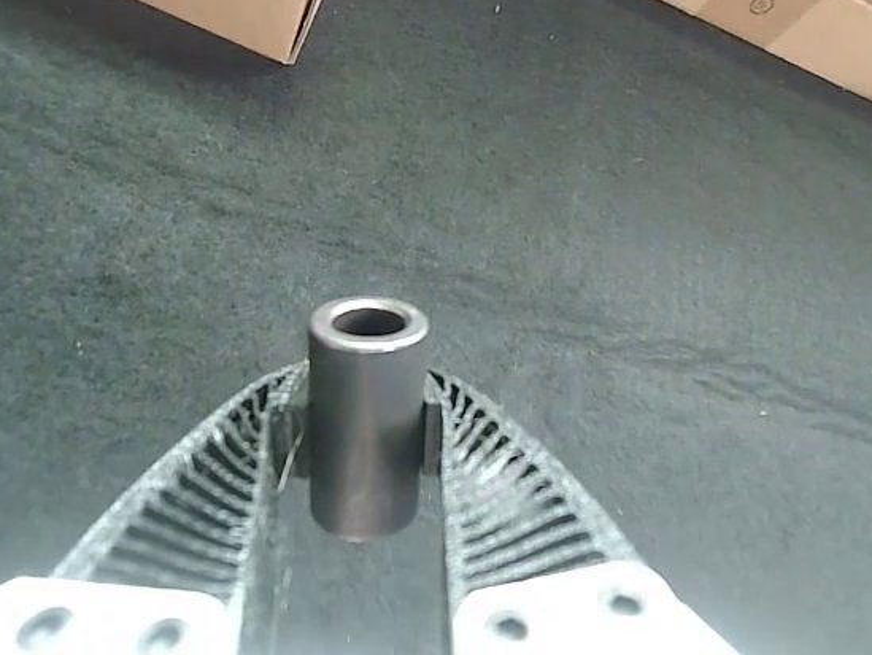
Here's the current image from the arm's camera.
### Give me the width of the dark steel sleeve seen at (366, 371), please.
I'd put it at 1.9 cm.

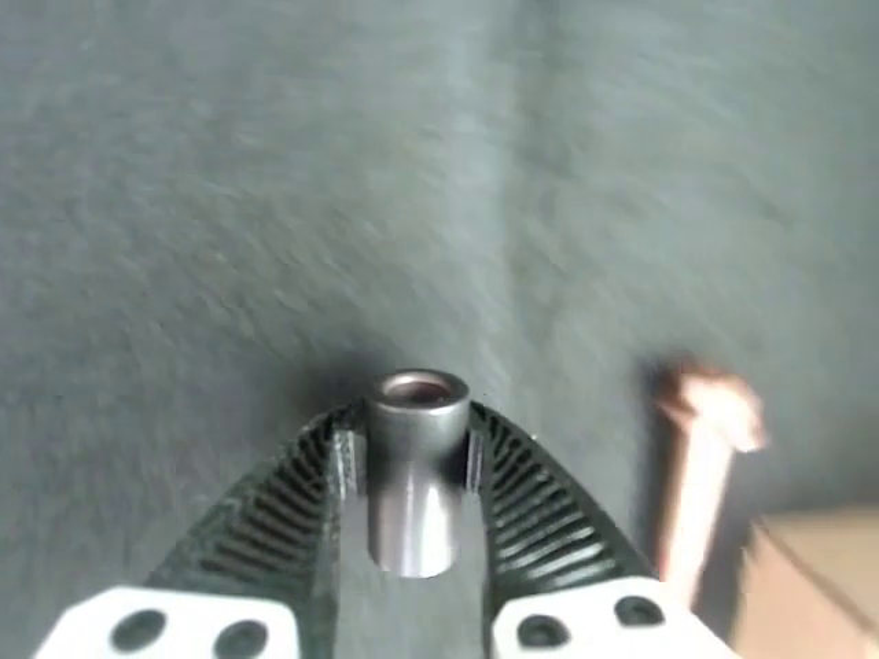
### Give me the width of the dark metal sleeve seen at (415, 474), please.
I'd put it at 1.9 cm.

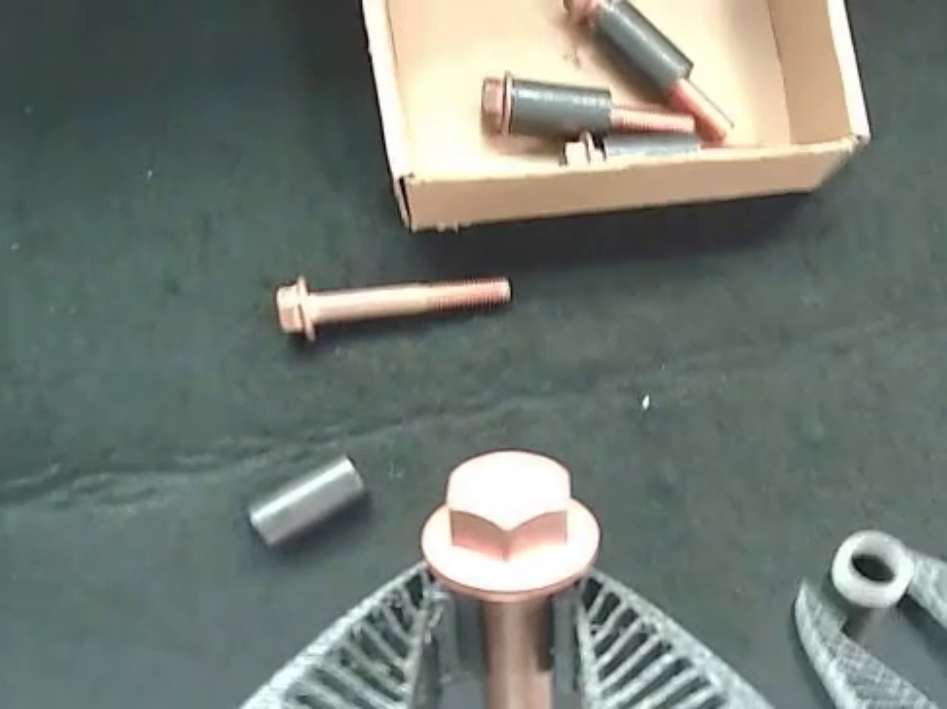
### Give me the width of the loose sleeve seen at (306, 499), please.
I'd put it at 1.5 cm.

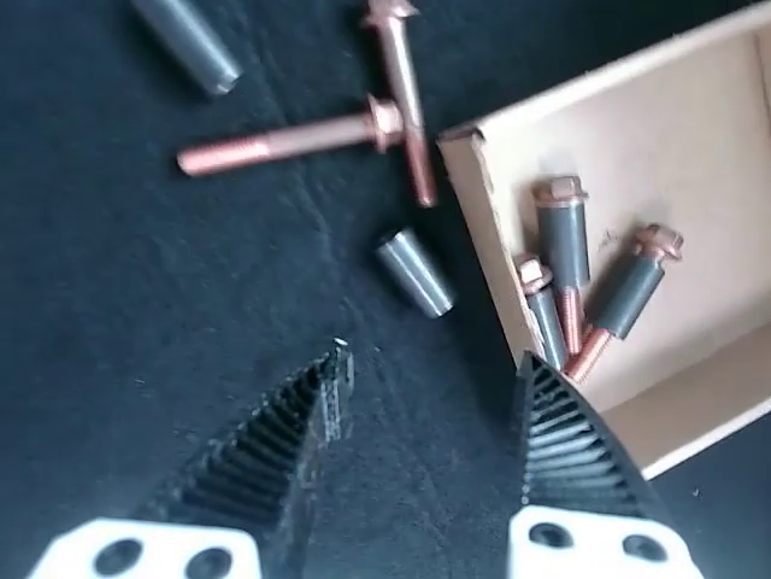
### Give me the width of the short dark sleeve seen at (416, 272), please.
I'd put it at 1.6 cm.

